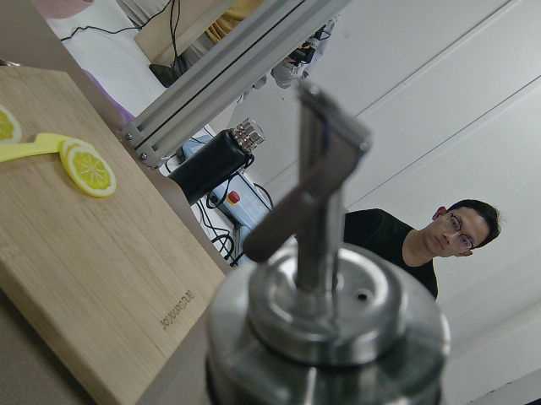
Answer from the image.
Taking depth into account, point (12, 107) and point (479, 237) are 54.2 inches apart.
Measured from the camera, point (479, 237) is 52.6 inches away.
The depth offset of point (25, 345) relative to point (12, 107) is -4.1 inches.
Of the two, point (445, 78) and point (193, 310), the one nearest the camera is point (193, 310).
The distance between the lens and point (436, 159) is 89.5 inches.
